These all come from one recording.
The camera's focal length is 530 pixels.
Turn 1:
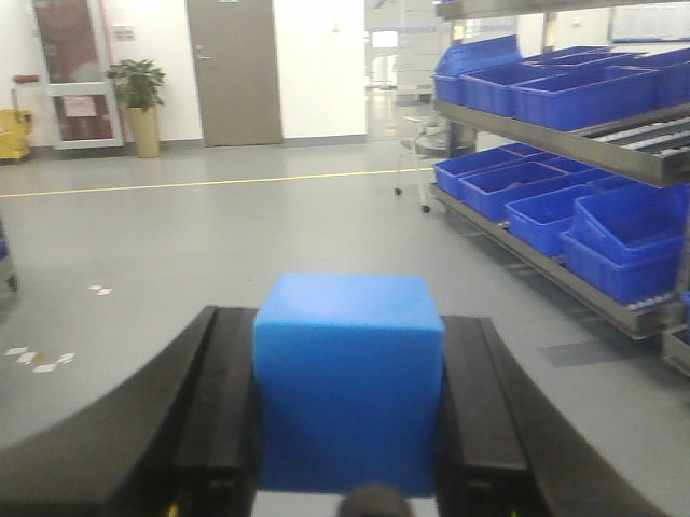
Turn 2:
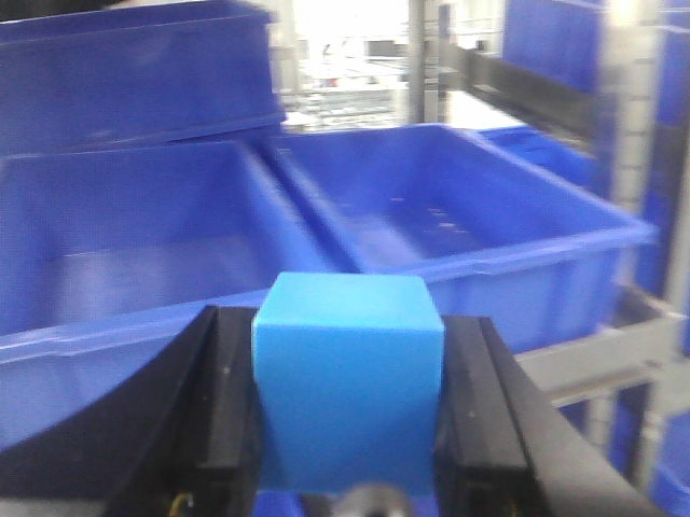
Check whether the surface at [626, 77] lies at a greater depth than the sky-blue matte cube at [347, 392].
Yes.

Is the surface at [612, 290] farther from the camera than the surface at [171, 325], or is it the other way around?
The surface at [612, 290].

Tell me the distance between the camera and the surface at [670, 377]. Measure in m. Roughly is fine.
0.7 m.

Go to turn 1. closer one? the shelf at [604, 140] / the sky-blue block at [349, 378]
The sky-blue block.

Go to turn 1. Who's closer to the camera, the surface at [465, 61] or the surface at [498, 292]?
The surface at [498, 292].

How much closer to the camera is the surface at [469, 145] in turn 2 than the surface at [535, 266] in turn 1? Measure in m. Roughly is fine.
1.4 m.

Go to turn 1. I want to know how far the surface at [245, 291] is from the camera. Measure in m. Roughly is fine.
2.5 m.

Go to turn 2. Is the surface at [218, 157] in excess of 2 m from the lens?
No.

